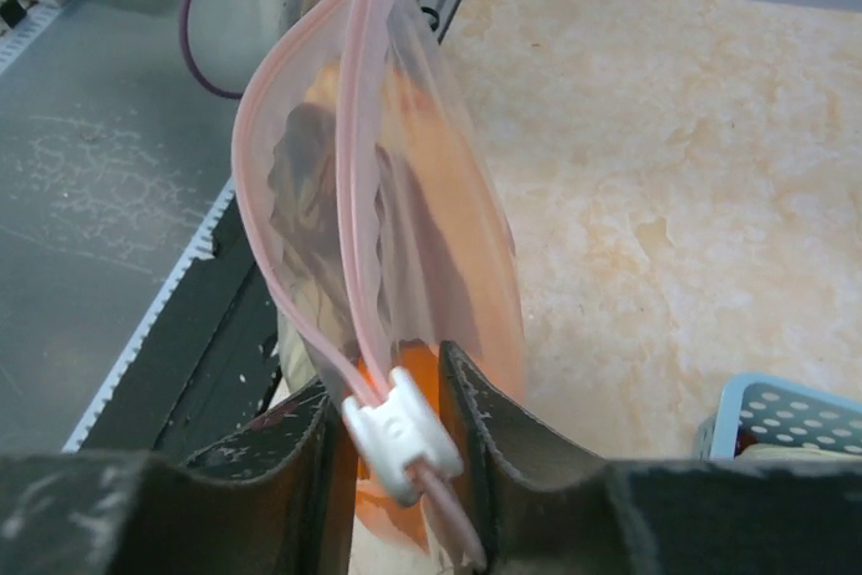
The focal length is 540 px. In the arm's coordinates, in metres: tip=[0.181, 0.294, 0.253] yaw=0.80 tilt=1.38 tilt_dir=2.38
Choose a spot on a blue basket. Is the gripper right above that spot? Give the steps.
Blue basket: pixel (794, 416)
Where the gripper would land: (428, 486)
Gap right in the image: about 0.212 m
Gap up in the image: about 0.026 m
Image right, in the arm's axes = (cos(yaw), sin(yaw)) = (cos(0.80), sin(0.80)) = (0.697, 0.717)
Image up, in the arm's axes = (-sin(yaw), cos(yaw)) = (-0.717, 0.697)
Move = gap right * image right + gap up * image up = 0.212 * (0.697, 0.717) + 0.026 * (-0.717, 0.697) = (0.129, 0.170) m
New position = tip + move = (0.181, 0.294) + (0.129, 0.170) = (0.310, 0.464) m
Distance to move = sqrt(0.129^2 + 0.170^2) = 0.213 m
Lined up (within 0.02 m)? 0.213 >= 0.02, so no
